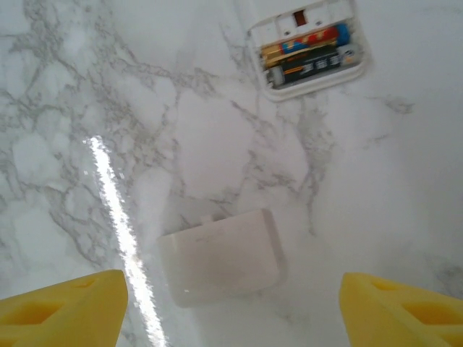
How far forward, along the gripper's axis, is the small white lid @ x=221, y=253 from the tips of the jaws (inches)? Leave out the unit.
1.7
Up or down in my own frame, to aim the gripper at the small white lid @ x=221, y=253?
down
